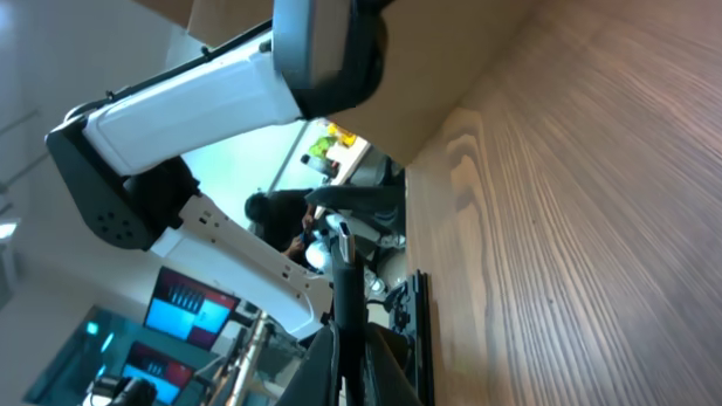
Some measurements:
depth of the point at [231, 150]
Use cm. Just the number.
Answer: 296.4
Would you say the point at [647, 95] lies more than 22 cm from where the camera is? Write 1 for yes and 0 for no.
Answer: 1
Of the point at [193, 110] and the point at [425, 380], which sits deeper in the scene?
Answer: point at [425, 380]
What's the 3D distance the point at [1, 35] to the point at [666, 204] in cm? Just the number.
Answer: 366.3
